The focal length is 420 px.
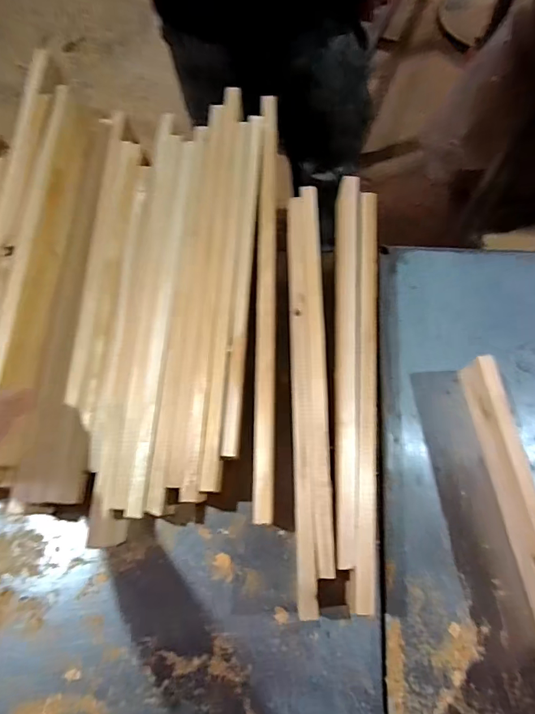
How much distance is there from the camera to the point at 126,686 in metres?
0.460

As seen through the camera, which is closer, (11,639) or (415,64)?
(11,639)

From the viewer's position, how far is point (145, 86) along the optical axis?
5.681ft

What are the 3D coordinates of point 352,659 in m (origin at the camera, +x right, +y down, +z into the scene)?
(0.092, 0.330, 0.457)

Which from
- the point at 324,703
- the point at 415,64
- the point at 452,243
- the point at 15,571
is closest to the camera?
the point at 324,703

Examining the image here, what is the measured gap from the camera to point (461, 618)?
0.475 metres

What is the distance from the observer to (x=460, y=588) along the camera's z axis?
0.484 meters

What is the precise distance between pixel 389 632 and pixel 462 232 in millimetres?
1083

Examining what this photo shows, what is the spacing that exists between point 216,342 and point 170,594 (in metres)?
0.297

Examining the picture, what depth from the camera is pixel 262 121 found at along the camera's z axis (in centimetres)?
61.6

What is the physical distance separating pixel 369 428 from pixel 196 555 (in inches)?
9.96

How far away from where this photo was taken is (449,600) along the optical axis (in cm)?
48.1

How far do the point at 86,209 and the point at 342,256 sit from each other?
365 mm

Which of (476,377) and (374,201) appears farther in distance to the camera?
(374,201)

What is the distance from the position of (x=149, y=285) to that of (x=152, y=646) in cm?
42.3

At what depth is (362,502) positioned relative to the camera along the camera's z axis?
0.445 metres

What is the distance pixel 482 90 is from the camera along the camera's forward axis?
1051mm

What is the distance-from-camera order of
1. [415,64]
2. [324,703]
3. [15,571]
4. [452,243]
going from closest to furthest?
[324,703] < [15,571] < [452,243] < [415,64]

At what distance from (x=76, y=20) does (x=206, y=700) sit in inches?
96.76

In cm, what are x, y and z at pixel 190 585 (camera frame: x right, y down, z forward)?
(-9.0, 26.5, 48.6)

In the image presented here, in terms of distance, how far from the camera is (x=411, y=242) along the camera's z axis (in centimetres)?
143.0

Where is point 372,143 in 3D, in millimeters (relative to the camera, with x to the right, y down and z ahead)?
(429, -868, 1704)

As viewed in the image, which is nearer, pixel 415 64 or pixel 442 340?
pixel 442 340
